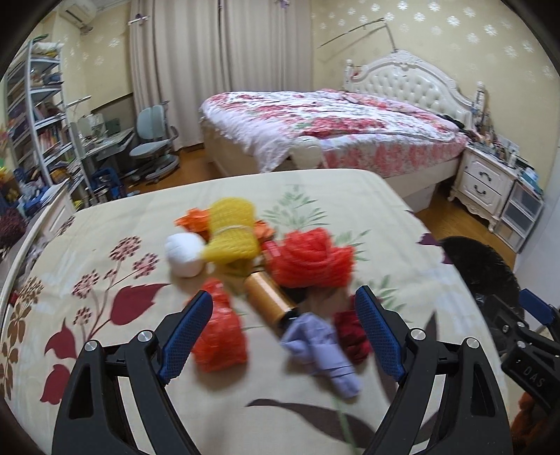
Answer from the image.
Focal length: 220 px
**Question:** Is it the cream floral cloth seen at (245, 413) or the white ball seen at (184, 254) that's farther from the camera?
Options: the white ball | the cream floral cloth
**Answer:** the white ball

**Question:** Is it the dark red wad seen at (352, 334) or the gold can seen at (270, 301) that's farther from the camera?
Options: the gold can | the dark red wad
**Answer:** the gold can

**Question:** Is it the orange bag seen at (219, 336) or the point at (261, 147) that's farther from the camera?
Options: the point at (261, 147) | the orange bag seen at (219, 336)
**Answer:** the point at (261, 147)

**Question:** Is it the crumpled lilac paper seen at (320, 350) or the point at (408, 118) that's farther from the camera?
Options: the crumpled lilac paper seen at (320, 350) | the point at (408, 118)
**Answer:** the point at (408, 118)

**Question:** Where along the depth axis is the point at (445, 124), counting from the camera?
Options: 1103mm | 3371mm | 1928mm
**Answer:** 1103mm

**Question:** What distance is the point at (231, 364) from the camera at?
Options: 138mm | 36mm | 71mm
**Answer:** 138mm

